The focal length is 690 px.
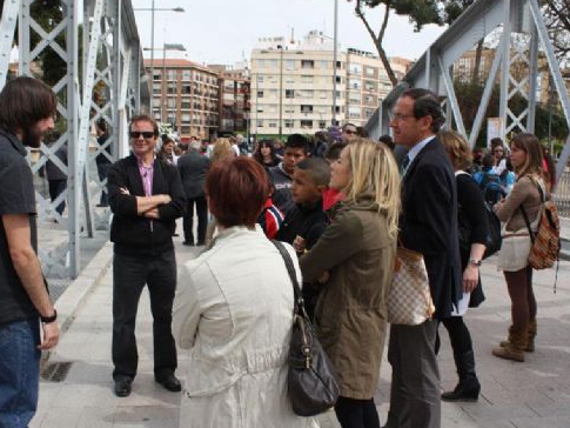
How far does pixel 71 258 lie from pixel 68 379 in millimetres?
3202

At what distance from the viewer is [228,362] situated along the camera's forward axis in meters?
2.35

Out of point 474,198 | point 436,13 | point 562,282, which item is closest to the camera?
point 474,198

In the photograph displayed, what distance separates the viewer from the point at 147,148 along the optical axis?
4783mm

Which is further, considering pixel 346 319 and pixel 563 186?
pixel 563 186

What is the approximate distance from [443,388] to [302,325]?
292cm

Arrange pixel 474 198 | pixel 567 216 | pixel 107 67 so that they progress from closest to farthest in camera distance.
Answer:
1. pixel 474 198
2. pixel 107 67
3. pixel 567 216

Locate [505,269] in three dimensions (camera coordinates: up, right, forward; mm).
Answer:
(-455, 1795, 5715)

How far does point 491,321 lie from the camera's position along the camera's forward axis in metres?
6.98

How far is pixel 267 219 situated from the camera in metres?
4.27

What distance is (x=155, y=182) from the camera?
4772 mm

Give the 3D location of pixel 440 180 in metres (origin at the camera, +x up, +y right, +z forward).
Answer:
(0.16, 0.75, 3.41)

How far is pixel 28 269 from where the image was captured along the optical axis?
2755 mm

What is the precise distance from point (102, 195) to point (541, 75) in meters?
20.5

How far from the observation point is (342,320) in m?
3.00

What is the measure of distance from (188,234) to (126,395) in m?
6.94

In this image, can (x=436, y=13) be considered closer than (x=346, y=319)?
No

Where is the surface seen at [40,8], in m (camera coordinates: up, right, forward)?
(6.42, -7.66, 21.43)

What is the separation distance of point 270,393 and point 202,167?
890 cm

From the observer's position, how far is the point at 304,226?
12.2 ft

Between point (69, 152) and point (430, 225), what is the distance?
5417 millimetres

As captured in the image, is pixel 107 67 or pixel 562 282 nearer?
pixel 562 282

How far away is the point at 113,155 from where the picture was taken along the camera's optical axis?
454 inches
